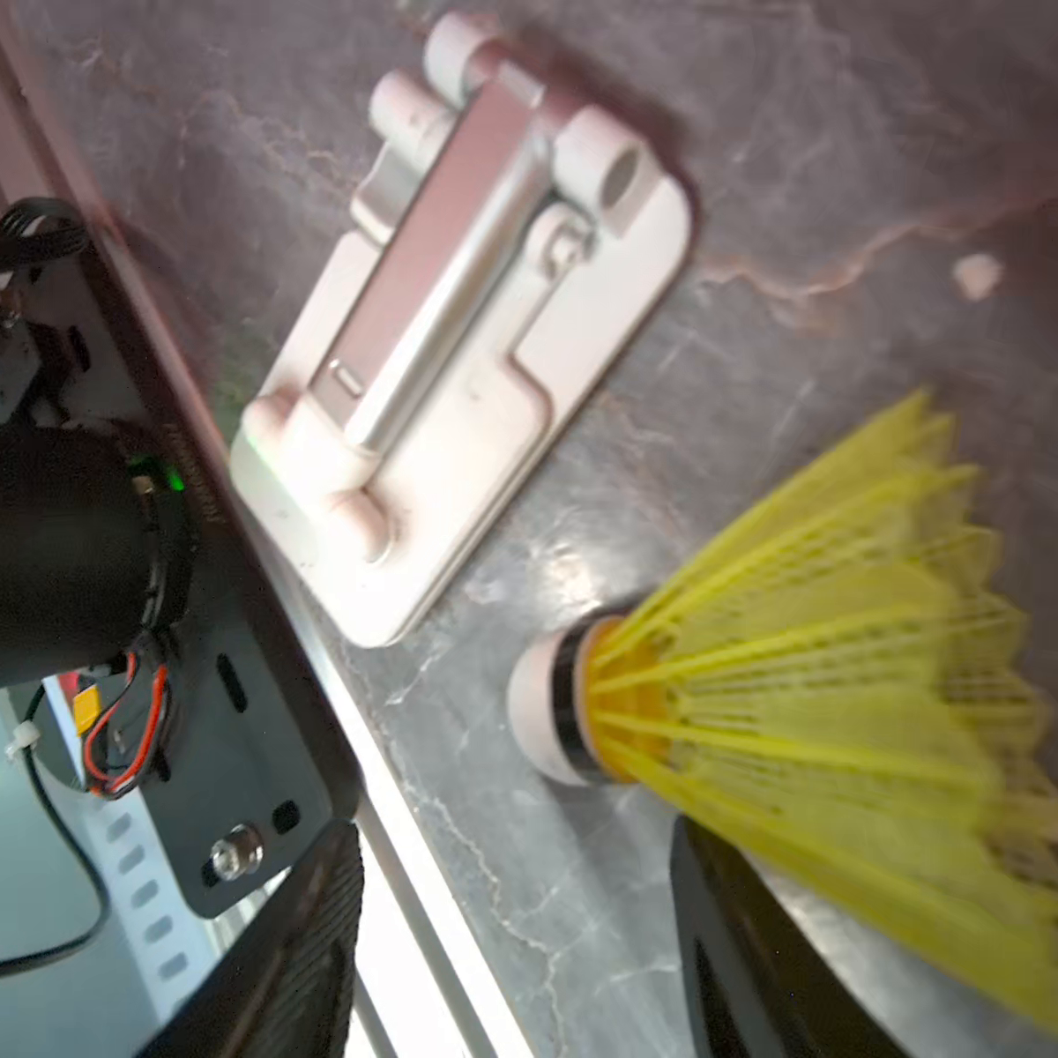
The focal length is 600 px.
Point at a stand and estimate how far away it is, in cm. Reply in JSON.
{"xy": [457, 350], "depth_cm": 11.8}
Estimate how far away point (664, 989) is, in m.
0.120
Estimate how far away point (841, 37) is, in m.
0.100
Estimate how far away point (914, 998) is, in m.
0.101
